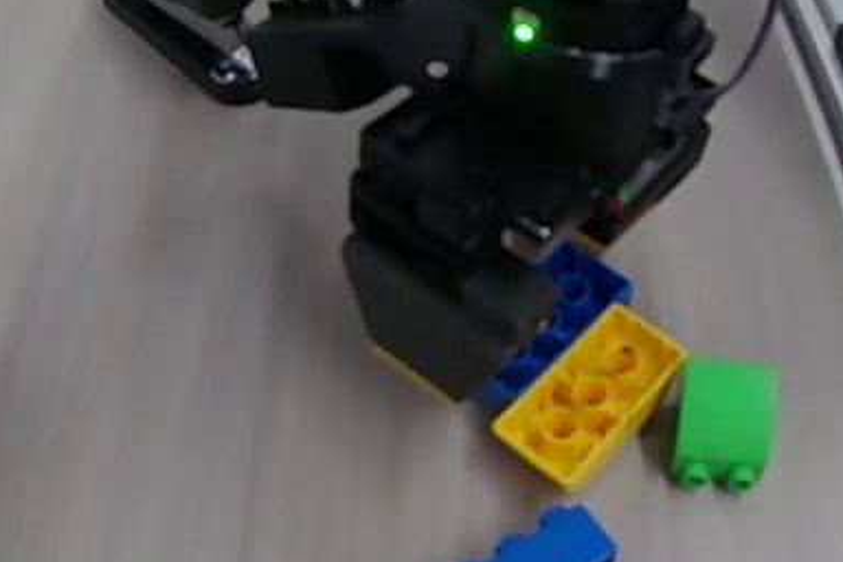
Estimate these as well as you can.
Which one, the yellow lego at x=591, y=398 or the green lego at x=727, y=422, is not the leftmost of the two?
the green lego
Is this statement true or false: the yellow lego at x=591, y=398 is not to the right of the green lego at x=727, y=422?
true
